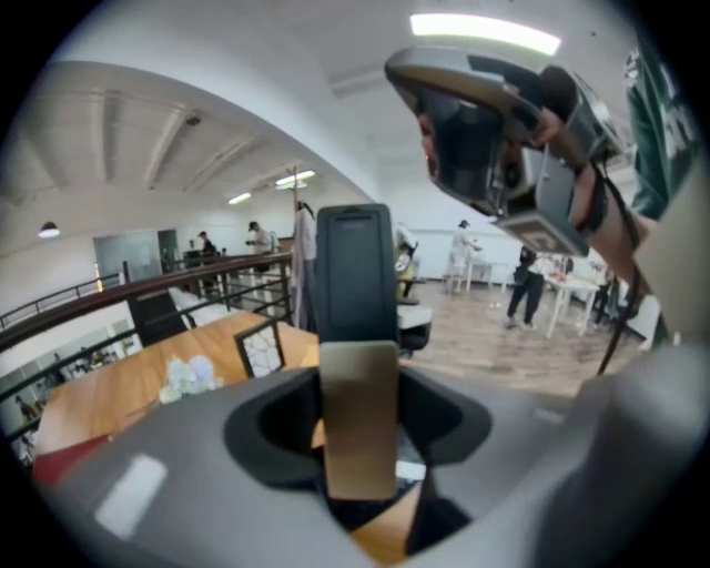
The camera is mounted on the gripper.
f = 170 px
Q: Which one's further back, point (497, 270) or point (337, 178)?
A: point (497, 270)
Q: What depth does the camera see point (444, 357) at? Answer in m.
A: 1.38
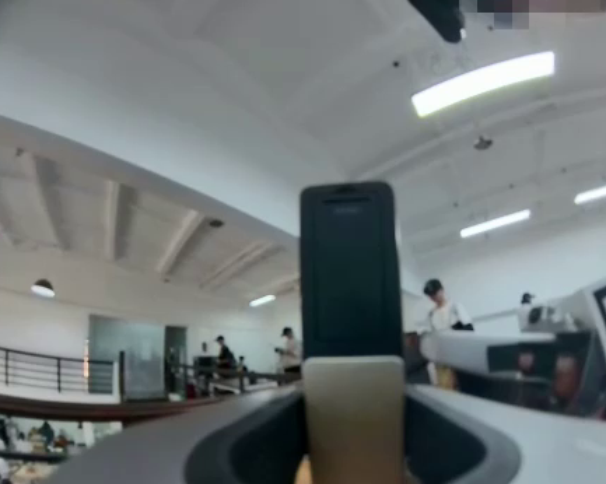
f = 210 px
Q: Which one's further back, point (517, 136) or point (413, 192)?
A: point (413, 192)
Q: What depth does the camera see point (258, 134) at? Answer in m.
A: 1.92
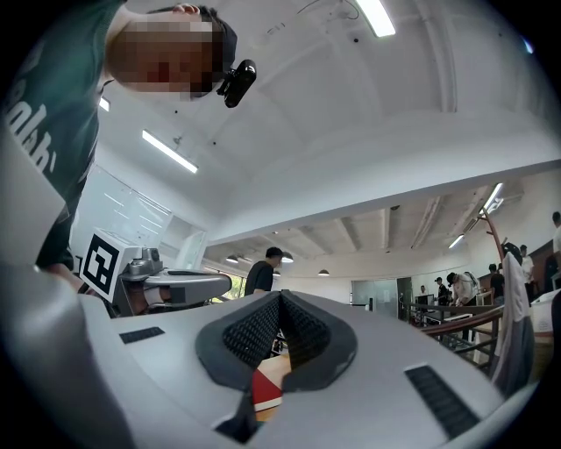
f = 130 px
Q: Which one's further back, point (295, 154) or point (244, 174)?
A: point (244, 174)
Q: What depth does the camera see point (311, 170) at? Answer in m.
A: 1.96
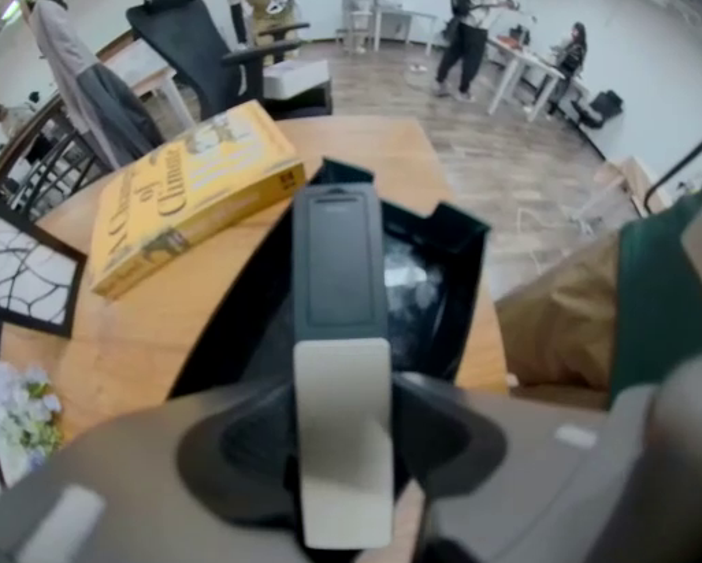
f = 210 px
Q: Which one's further back, point (182, 186) or point (442, 147)?
A: point (442, 147)
Q: What depth does the camera see point (420, 133) at? Answer in m.
A: 0.22
